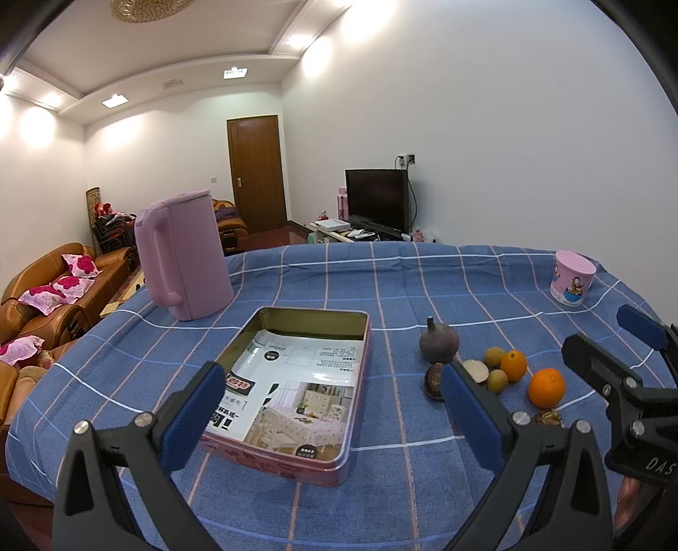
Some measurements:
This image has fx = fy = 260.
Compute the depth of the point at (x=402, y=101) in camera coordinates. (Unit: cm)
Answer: 143.5 cm
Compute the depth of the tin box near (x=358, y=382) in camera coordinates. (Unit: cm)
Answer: 21.8 cm
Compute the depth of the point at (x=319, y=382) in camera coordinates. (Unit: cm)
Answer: 27.3 cm
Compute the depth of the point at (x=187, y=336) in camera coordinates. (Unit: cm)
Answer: 35.9 cm
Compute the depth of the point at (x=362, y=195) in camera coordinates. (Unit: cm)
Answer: 200.2 cm
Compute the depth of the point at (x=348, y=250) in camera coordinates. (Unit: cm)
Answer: 50.4 cm
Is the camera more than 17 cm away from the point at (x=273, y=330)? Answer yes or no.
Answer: yes
